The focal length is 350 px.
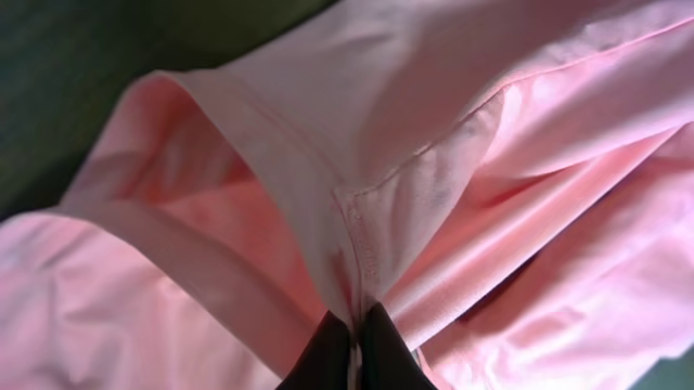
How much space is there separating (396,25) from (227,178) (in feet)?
0.364

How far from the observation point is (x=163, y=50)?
16.8cm

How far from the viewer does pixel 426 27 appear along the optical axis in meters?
0.170

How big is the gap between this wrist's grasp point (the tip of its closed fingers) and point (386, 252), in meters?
0.043

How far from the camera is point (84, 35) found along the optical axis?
0.165 meters

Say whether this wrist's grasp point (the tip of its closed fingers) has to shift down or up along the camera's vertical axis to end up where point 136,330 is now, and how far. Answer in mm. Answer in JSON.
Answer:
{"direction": "down", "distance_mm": 37}

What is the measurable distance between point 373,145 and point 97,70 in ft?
0.451

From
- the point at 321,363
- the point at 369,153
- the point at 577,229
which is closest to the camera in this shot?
the point at 321,363

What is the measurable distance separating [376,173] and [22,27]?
0.178 meters

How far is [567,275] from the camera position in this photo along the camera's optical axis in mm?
173

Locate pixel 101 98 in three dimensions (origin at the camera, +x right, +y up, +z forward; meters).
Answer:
(-0.120, 0.047, 0.169)

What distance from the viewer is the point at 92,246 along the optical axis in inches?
6.81

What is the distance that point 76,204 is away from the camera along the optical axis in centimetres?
16.8

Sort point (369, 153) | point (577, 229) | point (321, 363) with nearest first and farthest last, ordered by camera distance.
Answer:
point (321, 363), point (369, 153), point (577, 229)

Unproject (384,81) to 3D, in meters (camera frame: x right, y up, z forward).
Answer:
(0.017, 0.054, 0.166)

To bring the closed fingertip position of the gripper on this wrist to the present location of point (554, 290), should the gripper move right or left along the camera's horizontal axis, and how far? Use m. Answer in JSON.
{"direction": "right", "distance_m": 0.103}

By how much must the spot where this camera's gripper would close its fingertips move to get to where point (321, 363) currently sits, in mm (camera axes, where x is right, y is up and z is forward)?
(-4, 3, -31)

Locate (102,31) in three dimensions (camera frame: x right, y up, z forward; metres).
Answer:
(-0.117, 0.078, 0.165)

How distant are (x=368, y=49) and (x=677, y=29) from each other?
15.2cm

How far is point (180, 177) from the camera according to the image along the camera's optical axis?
17.3 centimetres

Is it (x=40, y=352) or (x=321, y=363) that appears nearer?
(x=321, y=363)

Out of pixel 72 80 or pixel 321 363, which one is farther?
pixel 72 80

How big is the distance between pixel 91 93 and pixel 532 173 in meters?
0.214

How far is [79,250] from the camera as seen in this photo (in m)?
0.173

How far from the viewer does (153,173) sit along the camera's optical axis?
17.2 cm

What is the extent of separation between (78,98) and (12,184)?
0.055m
